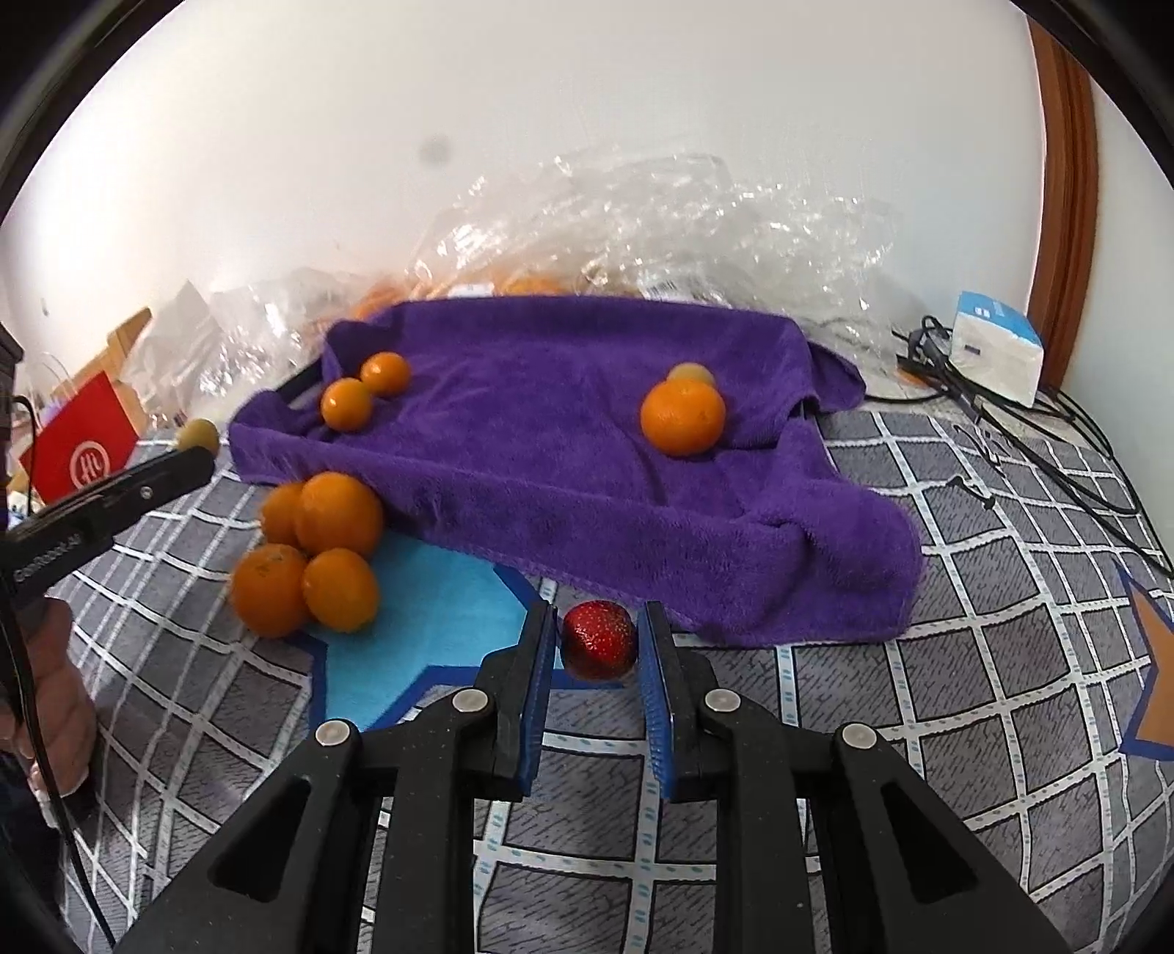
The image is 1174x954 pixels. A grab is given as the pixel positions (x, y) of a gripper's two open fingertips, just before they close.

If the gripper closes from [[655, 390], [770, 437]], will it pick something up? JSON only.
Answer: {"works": false, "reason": "slips"}

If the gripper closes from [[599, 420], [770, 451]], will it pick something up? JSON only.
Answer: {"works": false, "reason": "blocked"}

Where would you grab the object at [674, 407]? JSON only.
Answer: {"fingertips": [[624, 438], [737, 433]]}

